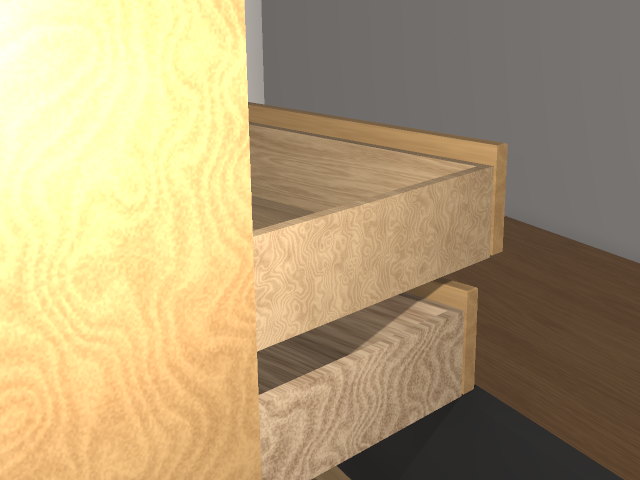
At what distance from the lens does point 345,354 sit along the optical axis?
71.5 centimetres

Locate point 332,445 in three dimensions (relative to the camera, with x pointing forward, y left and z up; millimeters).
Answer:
(563, -7, -123)

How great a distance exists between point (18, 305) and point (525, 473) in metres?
0.364

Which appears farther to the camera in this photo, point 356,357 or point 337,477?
point 337,477

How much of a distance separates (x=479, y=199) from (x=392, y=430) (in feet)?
0.527

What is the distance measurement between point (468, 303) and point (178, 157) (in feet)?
0.946

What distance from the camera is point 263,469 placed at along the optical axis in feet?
1.717

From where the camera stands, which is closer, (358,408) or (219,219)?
(219,219)

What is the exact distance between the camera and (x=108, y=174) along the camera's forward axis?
0.383m

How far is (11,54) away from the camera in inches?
13.49

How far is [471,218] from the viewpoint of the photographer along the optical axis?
61.8cm

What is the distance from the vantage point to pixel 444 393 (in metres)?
0.638

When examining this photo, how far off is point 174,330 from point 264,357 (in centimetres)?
29.2

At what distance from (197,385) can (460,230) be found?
238 millimetres

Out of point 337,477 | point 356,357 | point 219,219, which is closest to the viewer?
point 219,219

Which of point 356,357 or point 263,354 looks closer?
point 356,357

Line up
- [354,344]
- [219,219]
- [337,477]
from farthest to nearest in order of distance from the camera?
[337,477], [354,344], [219,219]

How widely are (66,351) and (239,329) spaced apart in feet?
0.308

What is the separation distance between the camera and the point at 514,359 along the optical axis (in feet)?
8.688

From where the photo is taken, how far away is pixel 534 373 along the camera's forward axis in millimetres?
2561

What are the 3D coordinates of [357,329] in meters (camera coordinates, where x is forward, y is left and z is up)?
(0.701, -0.028, -0.067)

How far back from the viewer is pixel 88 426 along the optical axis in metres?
0.401

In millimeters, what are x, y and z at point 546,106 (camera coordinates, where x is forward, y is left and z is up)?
(3699, -889, 524)
